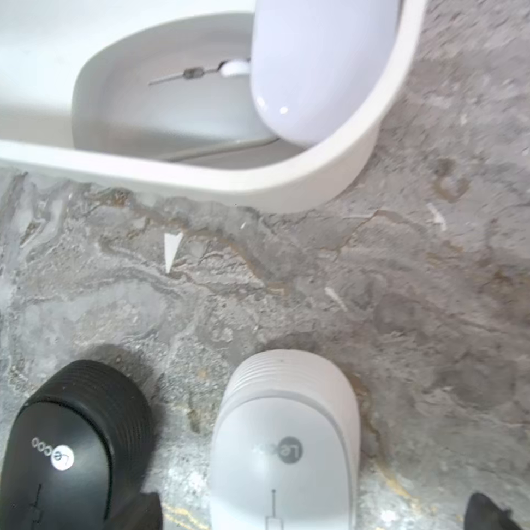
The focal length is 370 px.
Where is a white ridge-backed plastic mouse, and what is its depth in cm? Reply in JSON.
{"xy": [286, 435], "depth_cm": 13.6}
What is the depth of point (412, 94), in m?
0.166
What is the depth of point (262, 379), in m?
0.142
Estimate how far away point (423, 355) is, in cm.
15.9
